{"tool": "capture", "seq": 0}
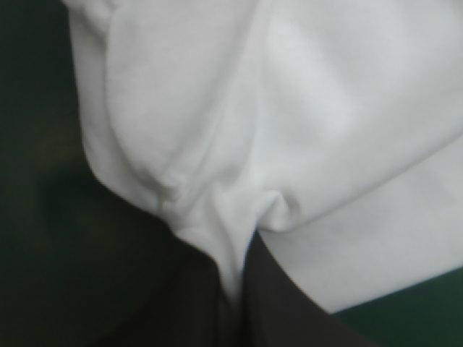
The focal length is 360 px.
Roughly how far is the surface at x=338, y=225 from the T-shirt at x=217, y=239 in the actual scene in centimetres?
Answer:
About 5 centimeters apart.
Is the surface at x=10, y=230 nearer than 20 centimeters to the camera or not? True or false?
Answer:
True.
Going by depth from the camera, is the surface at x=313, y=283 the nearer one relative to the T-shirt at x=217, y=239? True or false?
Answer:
False.
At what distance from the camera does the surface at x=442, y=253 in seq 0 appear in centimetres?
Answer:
Depth: 12 centimeters.
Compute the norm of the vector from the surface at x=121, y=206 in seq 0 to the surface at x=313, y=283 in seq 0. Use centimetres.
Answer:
roughly 7 centimeters
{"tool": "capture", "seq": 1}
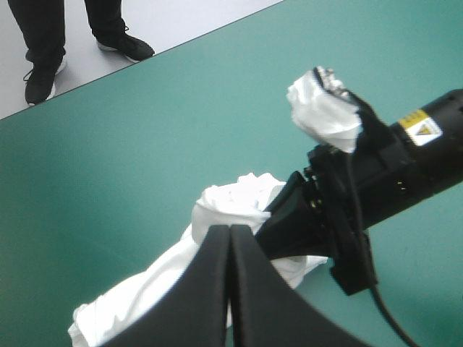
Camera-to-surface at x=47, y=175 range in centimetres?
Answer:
It's about 48 centimeters away.
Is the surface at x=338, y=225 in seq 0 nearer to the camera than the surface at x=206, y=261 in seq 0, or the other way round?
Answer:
The surface at x=206, y=261 in seq 0 is closer.
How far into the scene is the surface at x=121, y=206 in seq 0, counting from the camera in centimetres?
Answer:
Approximately 11 centimeters.
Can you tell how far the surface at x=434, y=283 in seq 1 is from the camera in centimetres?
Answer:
About 43 centimeters from the camera.
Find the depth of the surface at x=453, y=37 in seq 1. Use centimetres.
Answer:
Somewhere near 61 centimeters.
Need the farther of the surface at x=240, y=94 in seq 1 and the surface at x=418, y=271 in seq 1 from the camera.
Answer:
The surface at x=240, y=94 in seq 1 is the farther one.
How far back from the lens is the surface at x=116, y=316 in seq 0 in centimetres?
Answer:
Roughly 12 centimeters.
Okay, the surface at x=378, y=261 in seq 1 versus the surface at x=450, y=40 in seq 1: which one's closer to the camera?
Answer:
The surface at x=378, y=261 in seq 1, by the look of it.
